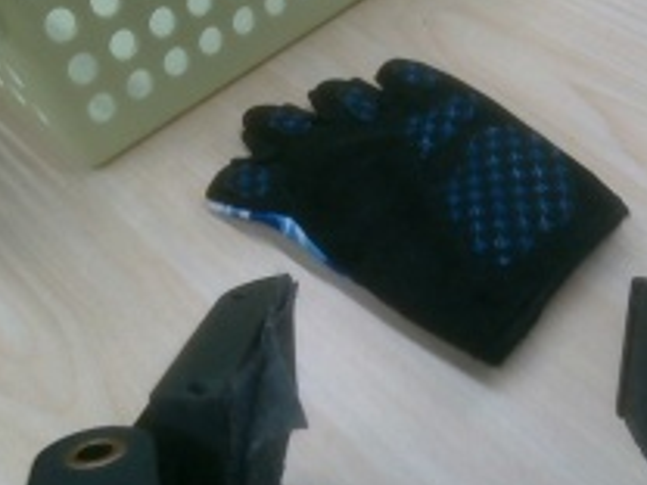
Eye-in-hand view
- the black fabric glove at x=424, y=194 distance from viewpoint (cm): 20.9
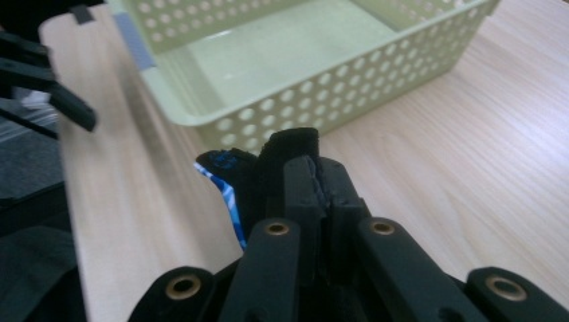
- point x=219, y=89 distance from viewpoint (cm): 29.4
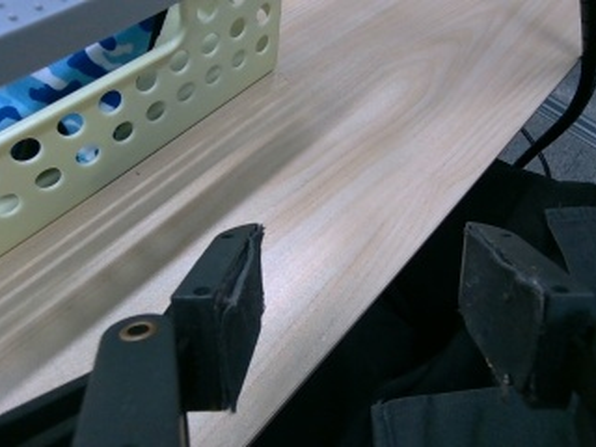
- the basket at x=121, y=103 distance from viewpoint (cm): 14.8
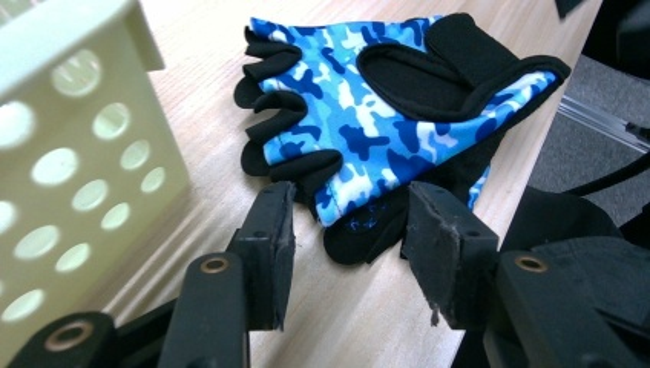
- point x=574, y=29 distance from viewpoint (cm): 20.4
